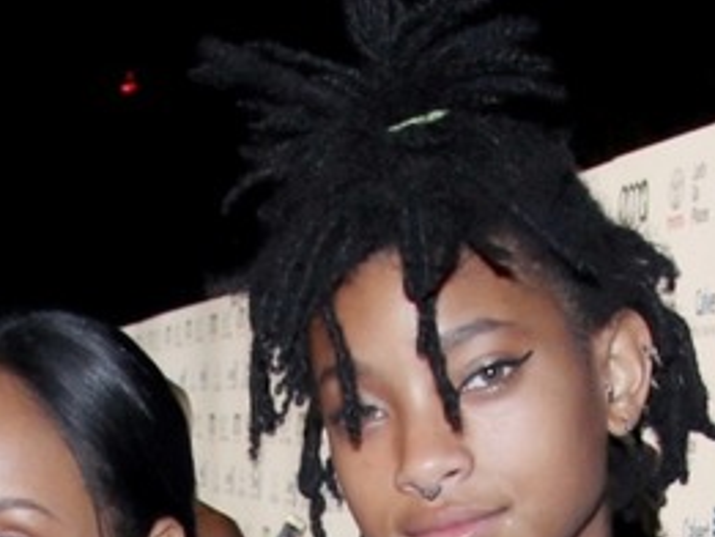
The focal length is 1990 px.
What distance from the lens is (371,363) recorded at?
7.76ft

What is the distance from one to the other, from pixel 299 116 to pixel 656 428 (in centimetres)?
63

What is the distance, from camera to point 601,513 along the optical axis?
2.51m

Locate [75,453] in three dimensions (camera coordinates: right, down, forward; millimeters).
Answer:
(-321, 210, 2245)

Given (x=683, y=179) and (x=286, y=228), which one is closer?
(x=286, y=228)

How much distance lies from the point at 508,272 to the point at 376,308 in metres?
0.16

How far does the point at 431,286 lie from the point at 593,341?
272 mm

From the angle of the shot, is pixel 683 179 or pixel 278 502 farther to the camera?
pixel 278 502

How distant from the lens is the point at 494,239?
2418 mm

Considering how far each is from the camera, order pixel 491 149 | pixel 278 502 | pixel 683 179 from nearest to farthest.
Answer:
pixel 491 149 < pixel 683 179 < pixel 278 502

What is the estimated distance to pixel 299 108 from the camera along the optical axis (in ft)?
8.31

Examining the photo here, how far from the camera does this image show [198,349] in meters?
9.93

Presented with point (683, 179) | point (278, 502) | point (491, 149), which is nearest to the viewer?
point (491, 149)

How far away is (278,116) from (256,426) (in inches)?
16.0

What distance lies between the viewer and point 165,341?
11.2 m

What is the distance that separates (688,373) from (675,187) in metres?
2.03

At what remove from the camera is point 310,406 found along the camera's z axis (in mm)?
2553

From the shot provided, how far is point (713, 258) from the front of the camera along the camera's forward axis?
443cm

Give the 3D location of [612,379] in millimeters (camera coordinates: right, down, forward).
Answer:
(320, 140, 2514)

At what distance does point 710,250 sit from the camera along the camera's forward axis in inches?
175

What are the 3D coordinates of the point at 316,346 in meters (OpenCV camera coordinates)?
(-0.05, 0.10, 2.46)

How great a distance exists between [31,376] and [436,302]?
0.48 metres
